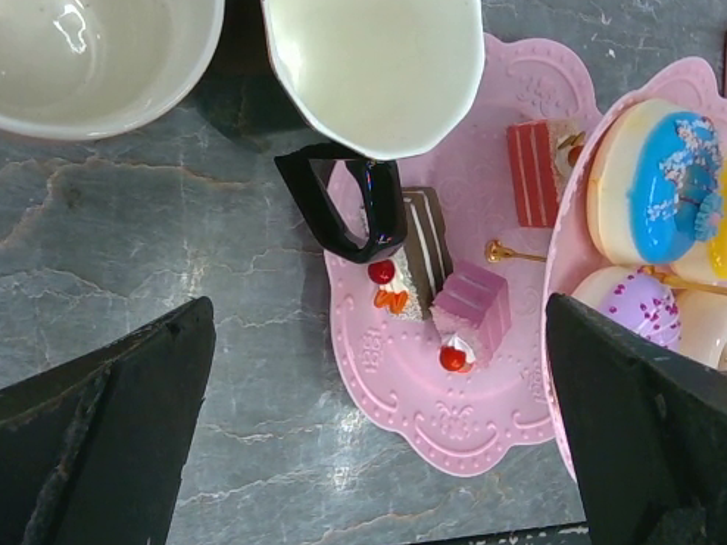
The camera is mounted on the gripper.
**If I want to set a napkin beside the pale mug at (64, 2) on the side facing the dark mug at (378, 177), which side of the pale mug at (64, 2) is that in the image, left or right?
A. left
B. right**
B

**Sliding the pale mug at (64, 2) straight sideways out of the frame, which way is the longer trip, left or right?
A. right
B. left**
A

